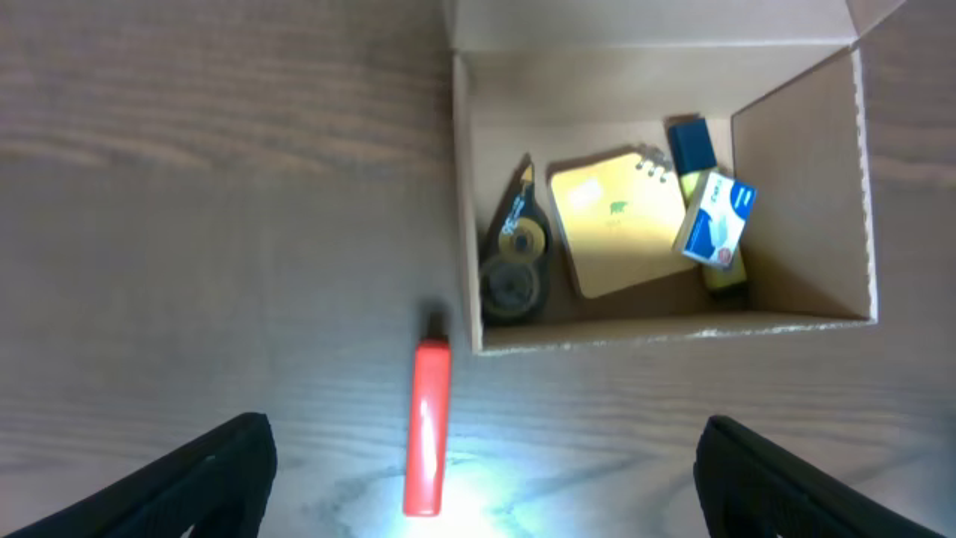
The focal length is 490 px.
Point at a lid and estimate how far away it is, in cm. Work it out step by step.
Location: (496, 24)
Edges: (450, 25), (874, 25)
Span in pixels = 874 - 450 = 424 px
True span ≈ 19.6 cm
Depth = focal length × true span / span in pixels = 490 × 19.6 / 424 = 22.7 cm
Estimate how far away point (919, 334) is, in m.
0.334
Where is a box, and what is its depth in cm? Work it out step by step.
Location: (578, 69)
Edges: (457, 176), (867, 176)
Span in pixels = 867 - 457 = 410 px
True span ≈ 19.1 cm
Depth = focal length × true span / span in pixels = 490 × 19.1 / 410 = 22.8 cm
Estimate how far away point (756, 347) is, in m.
0.325
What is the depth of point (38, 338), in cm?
29.1
